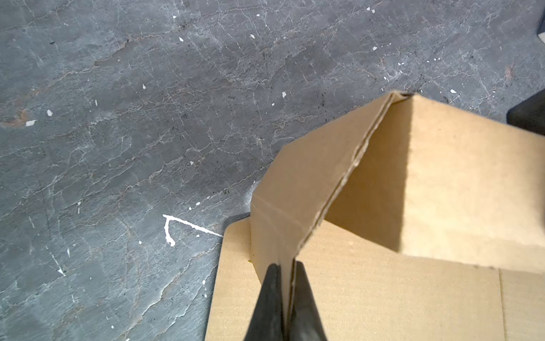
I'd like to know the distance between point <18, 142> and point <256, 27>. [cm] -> Around 23cm.
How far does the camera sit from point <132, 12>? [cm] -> Around 23cm.
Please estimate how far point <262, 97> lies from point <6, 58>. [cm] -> Around 21cm.
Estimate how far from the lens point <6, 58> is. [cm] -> Around 20cm.
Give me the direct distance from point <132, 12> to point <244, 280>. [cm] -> Around 26cm.
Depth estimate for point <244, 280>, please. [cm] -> Around 22cm.
